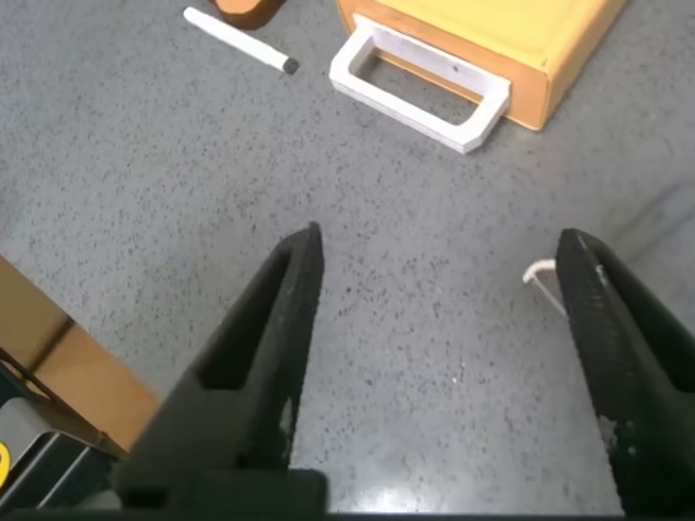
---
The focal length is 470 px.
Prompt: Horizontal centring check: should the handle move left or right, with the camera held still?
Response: left

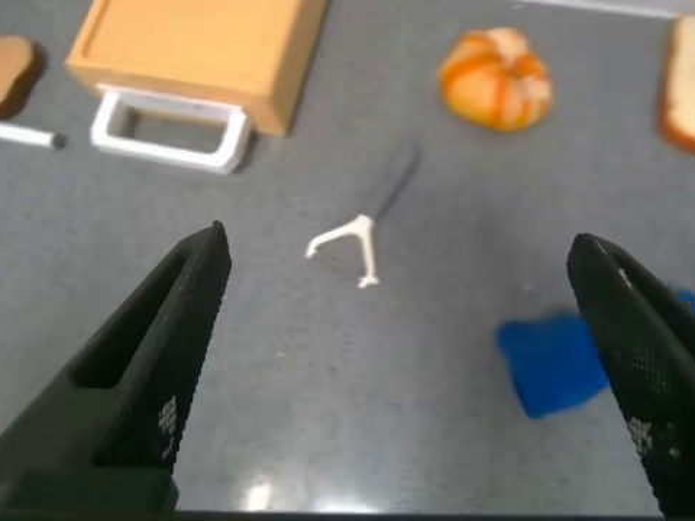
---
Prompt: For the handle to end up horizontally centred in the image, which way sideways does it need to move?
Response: right

